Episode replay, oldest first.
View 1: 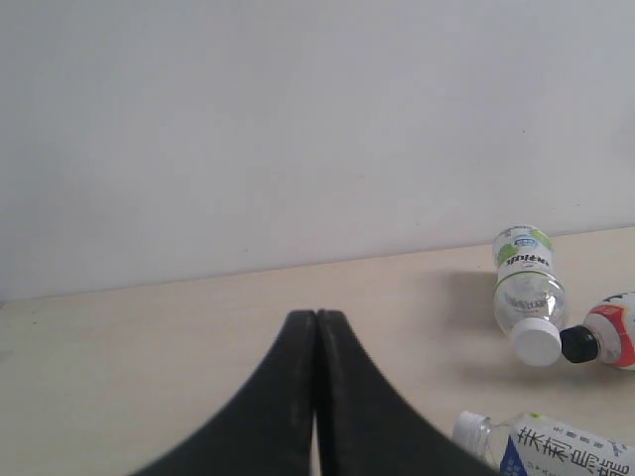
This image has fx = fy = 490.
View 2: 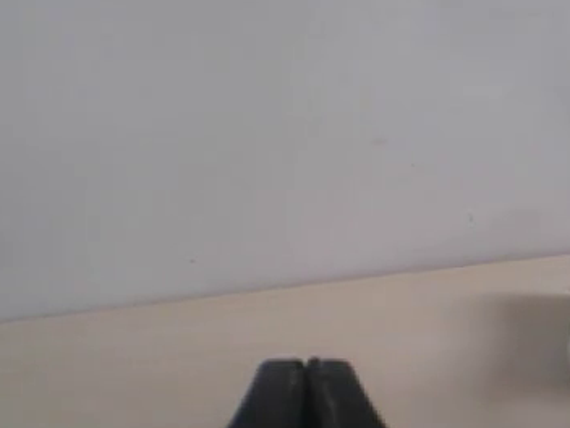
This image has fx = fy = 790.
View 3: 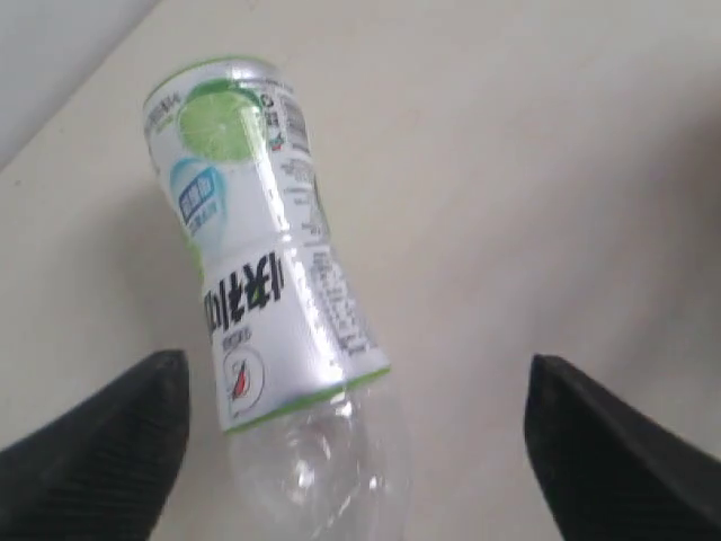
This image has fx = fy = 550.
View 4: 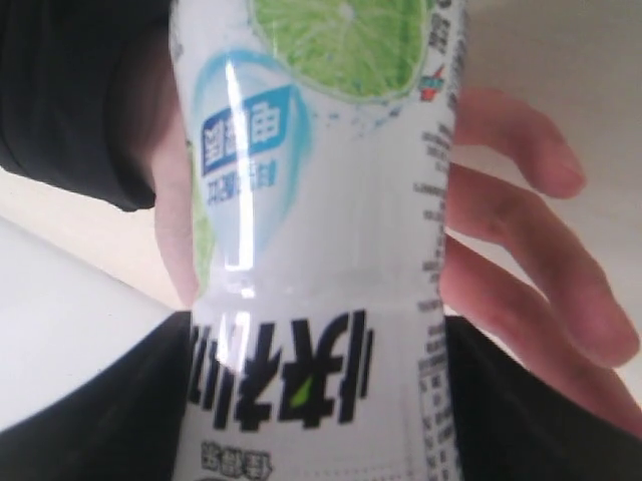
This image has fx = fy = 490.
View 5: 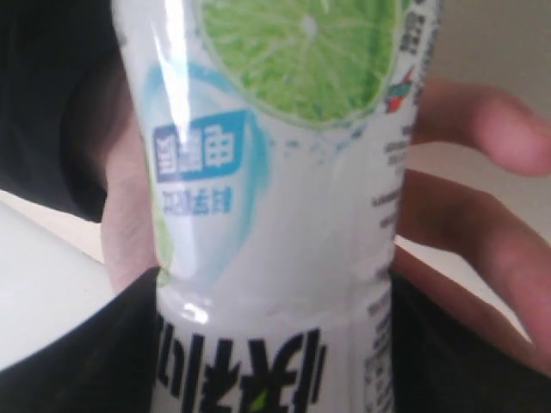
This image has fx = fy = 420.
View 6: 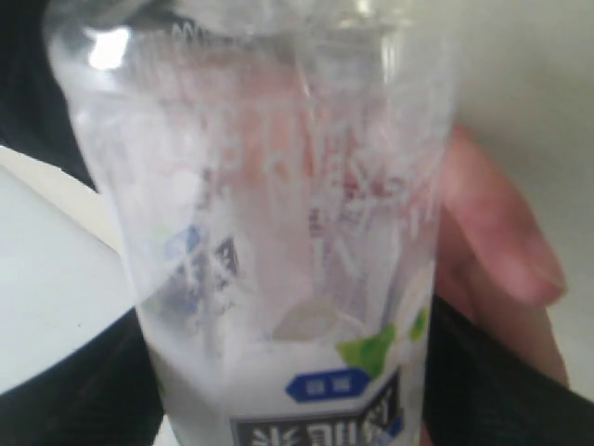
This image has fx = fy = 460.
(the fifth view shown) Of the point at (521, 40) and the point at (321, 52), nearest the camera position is the point at (321, 52).
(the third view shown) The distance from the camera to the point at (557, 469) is 10.5 centimetres.
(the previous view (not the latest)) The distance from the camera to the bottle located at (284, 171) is 7.8 centimetres.
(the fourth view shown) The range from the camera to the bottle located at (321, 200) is 8.4 centimetres.
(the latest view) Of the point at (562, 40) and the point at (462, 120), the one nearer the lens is the point at (562, 40).
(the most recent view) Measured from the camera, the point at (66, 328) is 47.3 centimetres away.
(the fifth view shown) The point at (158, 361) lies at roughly 8.9 centimetres from the camera.
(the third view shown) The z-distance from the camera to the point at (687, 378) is 23.5 centimetres.
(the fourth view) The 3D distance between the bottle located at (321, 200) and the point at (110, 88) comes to 10.9 centimetres.
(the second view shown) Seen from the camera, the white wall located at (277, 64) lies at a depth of 64.6 centimetres.
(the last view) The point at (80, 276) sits 50.9 centimetres from the camera.
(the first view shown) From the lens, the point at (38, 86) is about 60.0 centimetres away.
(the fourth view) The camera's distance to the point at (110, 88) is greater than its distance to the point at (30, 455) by 9.9 centimetres.
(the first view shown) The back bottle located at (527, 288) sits 46.0 centimetres from the camera.
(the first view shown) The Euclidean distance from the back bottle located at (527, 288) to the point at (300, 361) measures 42.3 centimetres.
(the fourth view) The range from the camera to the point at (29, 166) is 18.8 centimetres.
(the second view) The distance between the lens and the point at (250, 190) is 69.1 centimetres.
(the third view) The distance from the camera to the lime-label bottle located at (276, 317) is 19.7 centimetres.
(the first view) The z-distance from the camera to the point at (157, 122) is 62.8 centimetres.
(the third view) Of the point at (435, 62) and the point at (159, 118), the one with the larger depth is the point at (435, 62).
